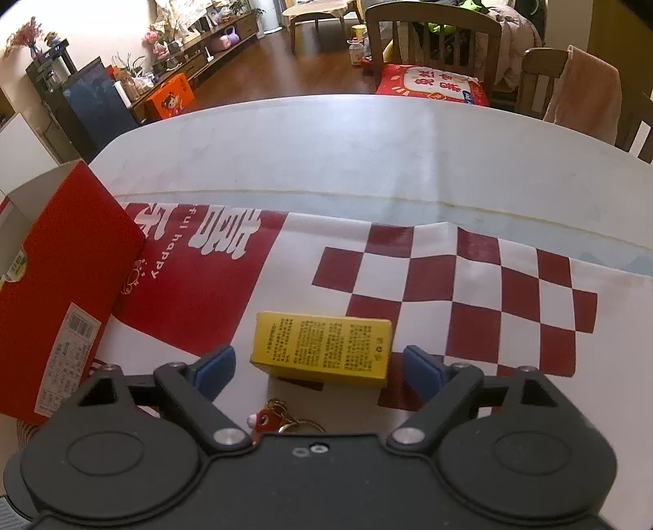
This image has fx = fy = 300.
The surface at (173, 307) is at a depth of 21.4 cm.
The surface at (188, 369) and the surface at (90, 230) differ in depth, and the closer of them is the surface at (188, 369).
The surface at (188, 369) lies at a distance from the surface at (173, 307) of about 13.5 cm.
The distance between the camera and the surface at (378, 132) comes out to 27.9 cm.
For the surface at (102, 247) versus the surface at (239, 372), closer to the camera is the surface at (239, 372).
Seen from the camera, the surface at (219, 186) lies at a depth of 28.0 cm.
